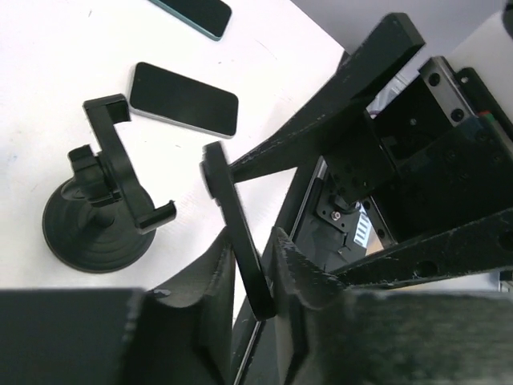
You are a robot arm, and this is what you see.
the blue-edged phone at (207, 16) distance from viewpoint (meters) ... 0.465
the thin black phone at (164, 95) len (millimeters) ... 143
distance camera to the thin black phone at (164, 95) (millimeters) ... 406
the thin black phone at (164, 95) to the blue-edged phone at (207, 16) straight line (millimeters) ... 156
